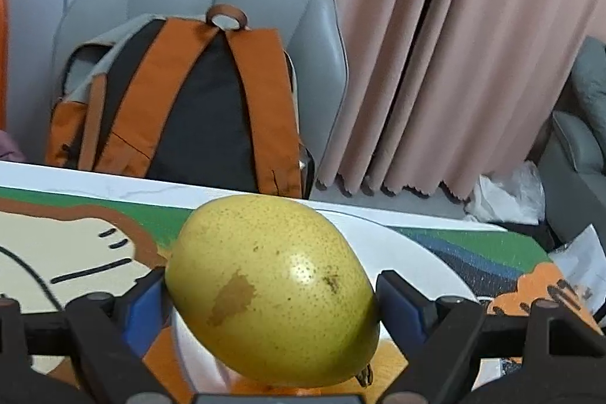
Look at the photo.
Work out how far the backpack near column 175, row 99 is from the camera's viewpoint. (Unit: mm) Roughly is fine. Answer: 560
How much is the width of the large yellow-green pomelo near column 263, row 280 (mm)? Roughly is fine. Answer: 53
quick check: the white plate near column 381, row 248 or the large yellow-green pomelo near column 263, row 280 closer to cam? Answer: large yellow-green pomelo
